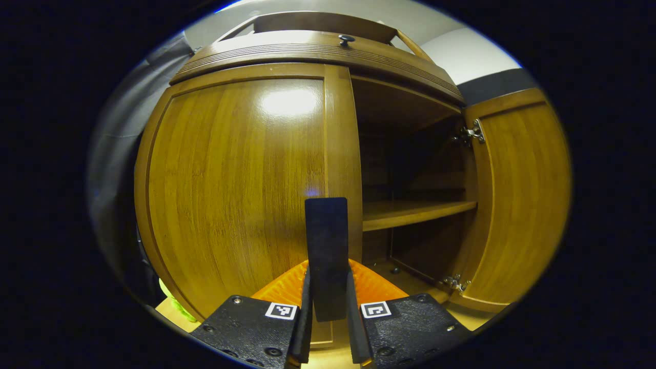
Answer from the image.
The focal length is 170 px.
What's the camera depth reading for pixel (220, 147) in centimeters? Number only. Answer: 12.6
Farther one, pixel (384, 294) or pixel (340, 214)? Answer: pixel (340, 214)
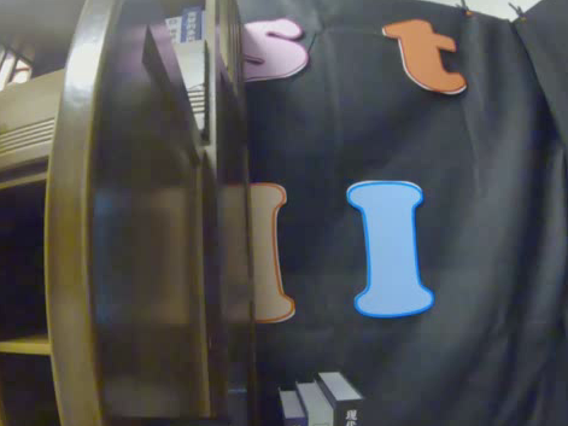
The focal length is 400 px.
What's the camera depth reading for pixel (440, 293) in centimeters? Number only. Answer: 73.4
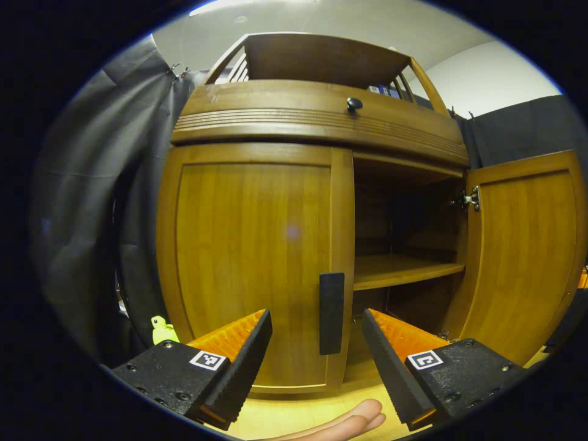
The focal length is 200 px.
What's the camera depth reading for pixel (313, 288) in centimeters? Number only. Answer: 24.1
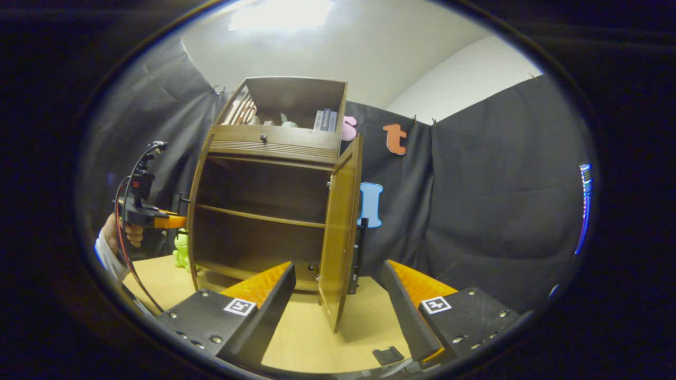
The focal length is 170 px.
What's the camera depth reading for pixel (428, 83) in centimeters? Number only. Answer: 143.1
